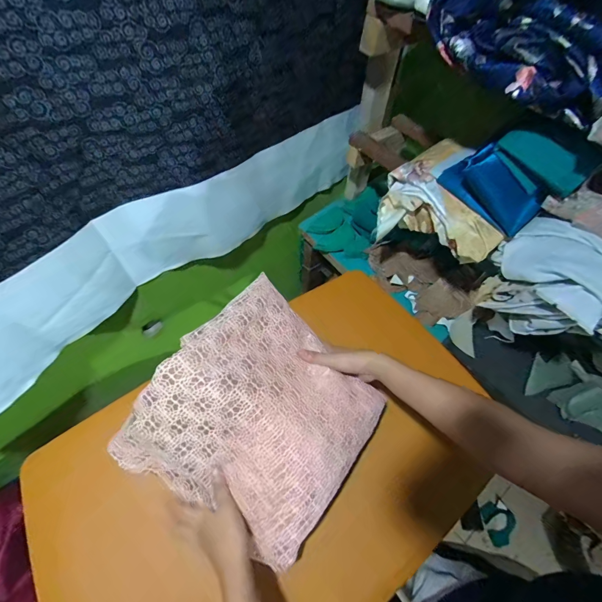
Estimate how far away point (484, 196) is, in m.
0.527
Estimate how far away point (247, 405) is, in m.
0.415
